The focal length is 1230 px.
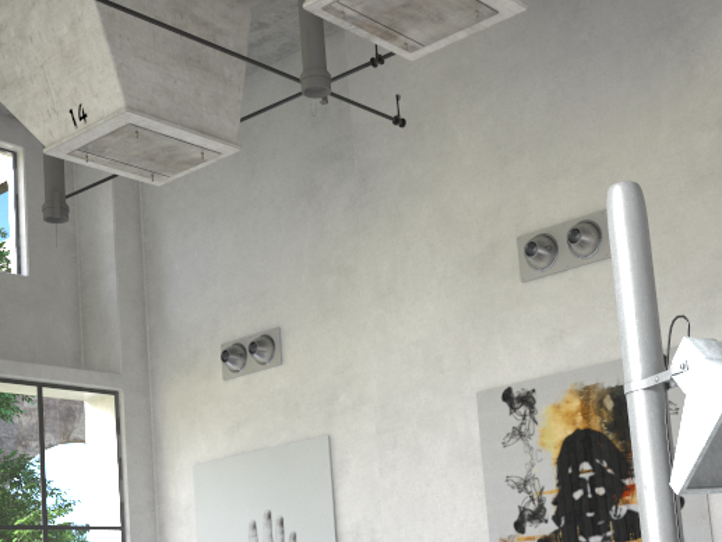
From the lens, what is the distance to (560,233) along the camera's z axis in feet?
38.5

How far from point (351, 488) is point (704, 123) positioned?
557 cm

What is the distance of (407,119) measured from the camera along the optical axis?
43.8ft

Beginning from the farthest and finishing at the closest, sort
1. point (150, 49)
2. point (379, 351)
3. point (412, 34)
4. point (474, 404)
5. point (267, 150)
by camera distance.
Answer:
1. point (267, 150)
2. point (379, 351)
3. point (474, 404)
4. point (150, 49)
5. point (412, 34)

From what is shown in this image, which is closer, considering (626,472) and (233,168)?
(626,472)

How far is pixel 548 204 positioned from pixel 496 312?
116cm

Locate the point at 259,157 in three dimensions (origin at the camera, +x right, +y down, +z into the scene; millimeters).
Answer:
(-1227, -1359, 15525)

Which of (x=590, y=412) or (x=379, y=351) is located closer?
(x=590, y=412)

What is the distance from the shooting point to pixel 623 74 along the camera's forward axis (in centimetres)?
1159

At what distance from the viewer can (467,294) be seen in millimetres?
12397

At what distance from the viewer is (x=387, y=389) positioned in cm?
1289

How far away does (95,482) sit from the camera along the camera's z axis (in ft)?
118

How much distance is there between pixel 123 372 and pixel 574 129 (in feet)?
23.2

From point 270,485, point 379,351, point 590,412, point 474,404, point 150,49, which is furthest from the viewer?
point 270,485

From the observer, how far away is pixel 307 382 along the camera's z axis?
14335 millimetres

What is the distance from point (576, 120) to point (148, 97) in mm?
4042

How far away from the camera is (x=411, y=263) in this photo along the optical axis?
510 inches

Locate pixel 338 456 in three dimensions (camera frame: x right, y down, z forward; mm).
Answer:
(-258, 2088, 13810)

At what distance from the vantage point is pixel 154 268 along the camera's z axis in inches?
652

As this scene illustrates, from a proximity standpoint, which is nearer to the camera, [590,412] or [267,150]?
[590,412]

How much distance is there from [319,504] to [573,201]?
15.3 feet

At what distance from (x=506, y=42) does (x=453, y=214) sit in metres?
1.77

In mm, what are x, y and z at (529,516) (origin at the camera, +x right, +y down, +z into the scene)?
(1596, 2313, 11385)
